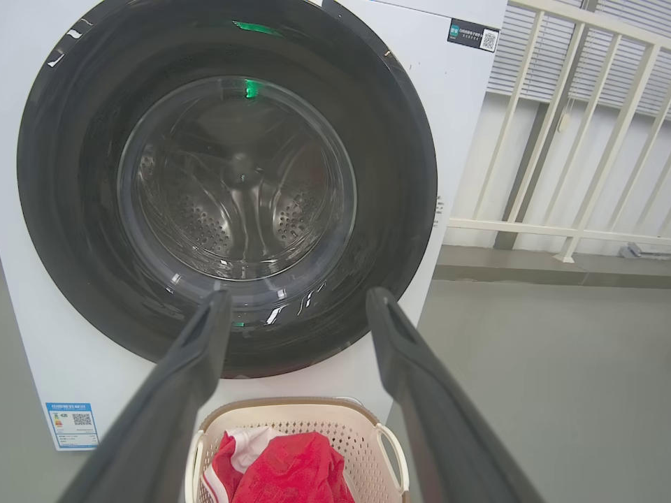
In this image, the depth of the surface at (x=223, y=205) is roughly 459 millimeters.
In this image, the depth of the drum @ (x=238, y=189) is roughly 453 millimeters.
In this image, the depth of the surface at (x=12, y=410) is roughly 589 millimeters.
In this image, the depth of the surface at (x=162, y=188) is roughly 425 millimeters.
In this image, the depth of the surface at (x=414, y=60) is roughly 404 millimeters.
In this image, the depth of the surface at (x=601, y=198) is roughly 1558 millimeters.
